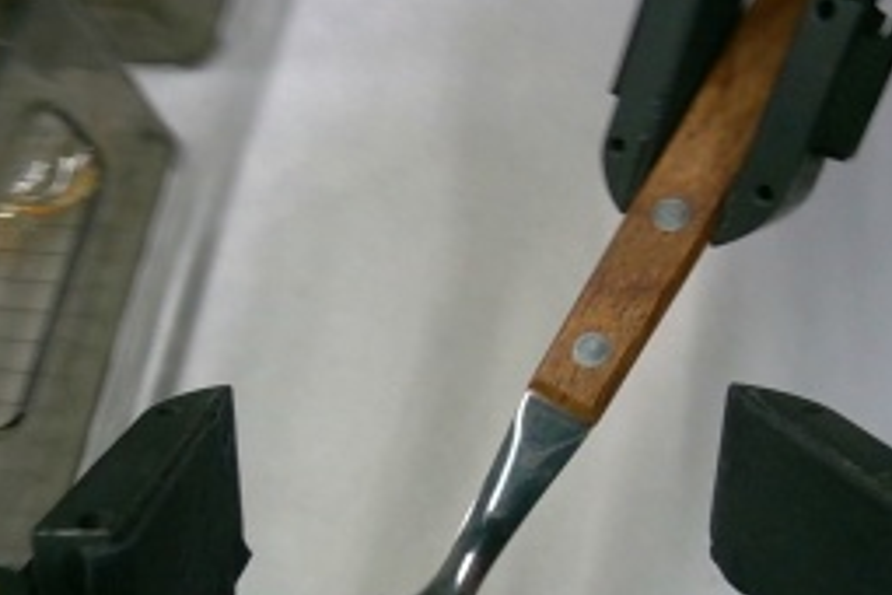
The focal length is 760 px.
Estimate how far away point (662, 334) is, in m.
0.20
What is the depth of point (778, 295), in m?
0.20
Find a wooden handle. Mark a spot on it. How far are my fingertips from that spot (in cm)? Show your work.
Where the fingertips would meet: at (480, 433), depth ~ 11.4 cm
Wooden handle: at (648, 257), depth ~ 12.2 cm
Forward = object depth - fingertip depth = 12.2 - 11.4 = 0.8 cm
Right of the fingertips ~ 2.8 cm
Down from the fingertips ~ -2.8 cm
Total distance = sqrt(forward**2 + right**2 + down**2) = sqrt(0.8**2 + 2.8**2 + (-2.8)**2) = 4.0 cm
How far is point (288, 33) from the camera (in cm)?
26.2
